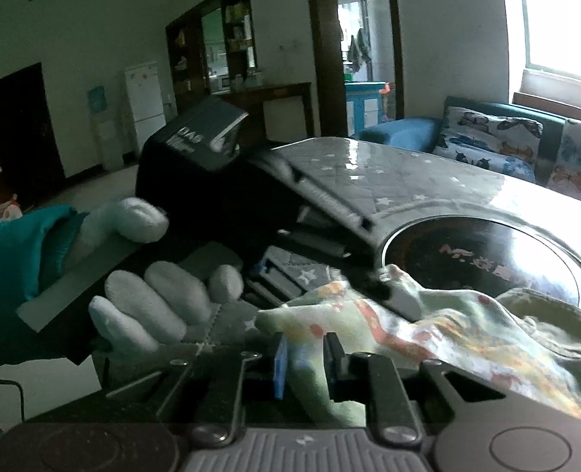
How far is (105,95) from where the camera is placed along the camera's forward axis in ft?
12.521

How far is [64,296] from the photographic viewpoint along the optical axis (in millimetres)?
134

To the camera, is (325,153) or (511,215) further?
(325,153)

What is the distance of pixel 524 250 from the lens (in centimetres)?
31.1

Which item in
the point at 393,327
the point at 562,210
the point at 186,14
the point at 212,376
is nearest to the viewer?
the point at 212,376

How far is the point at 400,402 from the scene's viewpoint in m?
0.063

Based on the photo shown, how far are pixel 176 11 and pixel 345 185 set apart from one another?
16.036 feet

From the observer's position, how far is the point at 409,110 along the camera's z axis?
6.809 feet

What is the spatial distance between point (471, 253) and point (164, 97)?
498.3 centimetres

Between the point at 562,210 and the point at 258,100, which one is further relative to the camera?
the point at 258,100

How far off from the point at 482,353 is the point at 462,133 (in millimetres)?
1804

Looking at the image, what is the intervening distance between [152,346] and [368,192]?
41.5 cm

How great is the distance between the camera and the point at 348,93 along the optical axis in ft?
10.262

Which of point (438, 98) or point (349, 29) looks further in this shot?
point (349, 29)

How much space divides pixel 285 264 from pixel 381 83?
3.649 meters

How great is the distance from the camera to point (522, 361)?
6.38 inches

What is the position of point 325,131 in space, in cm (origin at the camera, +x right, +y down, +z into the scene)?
(31.2, -96.5, 286.6)

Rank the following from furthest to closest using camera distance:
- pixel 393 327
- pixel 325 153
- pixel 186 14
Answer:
pixel 186 14
pixel 325 153
pixel 393 327

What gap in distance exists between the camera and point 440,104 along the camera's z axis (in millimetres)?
1876

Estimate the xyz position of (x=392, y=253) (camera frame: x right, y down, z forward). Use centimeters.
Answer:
(11.3, 1.8, 34.6)

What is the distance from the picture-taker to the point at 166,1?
3.709 metres

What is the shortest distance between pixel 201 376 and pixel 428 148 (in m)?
1.902

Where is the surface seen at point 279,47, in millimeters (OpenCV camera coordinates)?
(-125, -1836, 2757)
